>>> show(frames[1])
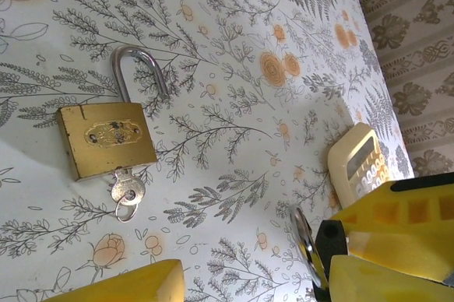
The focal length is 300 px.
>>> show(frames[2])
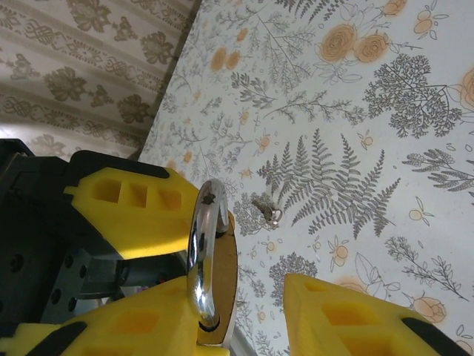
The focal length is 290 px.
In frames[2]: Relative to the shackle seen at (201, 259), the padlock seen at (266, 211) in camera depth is farther.
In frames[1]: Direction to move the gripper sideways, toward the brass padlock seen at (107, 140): left.
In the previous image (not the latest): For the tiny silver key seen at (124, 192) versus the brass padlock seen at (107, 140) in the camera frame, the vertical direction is down.
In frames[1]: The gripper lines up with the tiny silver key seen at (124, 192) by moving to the left.
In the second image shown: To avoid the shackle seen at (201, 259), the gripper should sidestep right.
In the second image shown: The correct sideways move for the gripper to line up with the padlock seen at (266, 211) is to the right.
